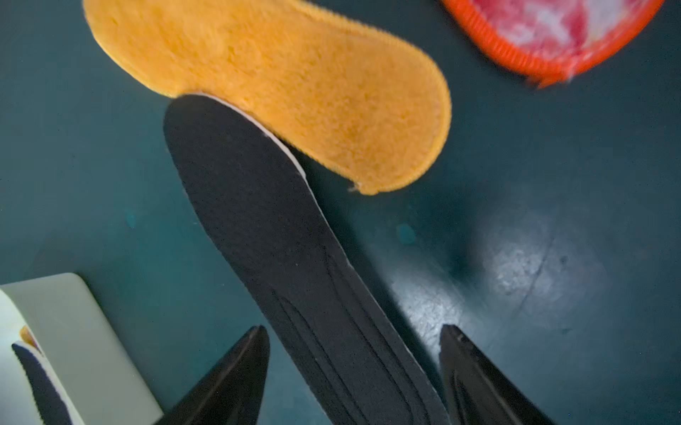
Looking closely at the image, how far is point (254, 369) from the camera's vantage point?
84 millimetres

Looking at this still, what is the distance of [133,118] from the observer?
16.8 cm

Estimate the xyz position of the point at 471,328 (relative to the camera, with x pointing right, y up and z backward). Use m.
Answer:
(0.062, -0.055, -0.118)

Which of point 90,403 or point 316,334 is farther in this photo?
point 90,403

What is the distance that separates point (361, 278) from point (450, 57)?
107 millimetres

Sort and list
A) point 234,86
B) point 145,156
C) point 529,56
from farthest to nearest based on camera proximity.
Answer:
point 145,156 → point 234,86 → point 529,56

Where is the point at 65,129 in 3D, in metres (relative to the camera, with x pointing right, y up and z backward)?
(-0.228, 0.060, -0.195)

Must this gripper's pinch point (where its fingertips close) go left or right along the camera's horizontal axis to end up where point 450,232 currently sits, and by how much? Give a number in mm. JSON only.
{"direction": "right", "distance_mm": 50}

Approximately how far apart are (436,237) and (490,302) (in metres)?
0.037

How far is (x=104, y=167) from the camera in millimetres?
187

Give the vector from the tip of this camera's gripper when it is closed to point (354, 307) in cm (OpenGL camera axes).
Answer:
(0.5, 0.1, -3.4)

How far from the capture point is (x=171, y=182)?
16.7 cm

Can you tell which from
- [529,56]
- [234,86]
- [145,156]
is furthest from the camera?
[145,156]

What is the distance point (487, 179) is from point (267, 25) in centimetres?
12.6

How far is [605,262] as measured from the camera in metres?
0.097

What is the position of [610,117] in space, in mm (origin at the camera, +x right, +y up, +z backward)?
(100, 32, -89)

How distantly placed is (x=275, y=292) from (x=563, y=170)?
0.152m

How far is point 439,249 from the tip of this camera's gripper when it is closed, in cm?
6.0

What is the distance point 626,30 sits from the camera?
82mm

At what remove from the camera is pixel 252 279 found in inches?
5.85

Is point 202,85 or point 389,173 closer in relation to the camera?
point 389,173

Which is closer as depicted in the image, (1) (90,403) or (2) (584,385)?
(2) (584,385)

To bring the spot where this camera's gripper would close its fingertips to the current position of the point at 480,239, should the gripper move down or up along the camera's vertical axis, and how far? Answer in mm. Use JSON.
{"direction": "up", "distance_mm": 37}

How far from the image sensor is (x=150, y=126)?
0.164 metres

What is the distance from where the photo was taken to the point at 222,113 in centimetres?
13.5

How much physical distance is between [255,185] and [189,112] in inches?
2.32

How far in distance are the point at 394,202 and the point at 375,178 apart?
1.5 cm
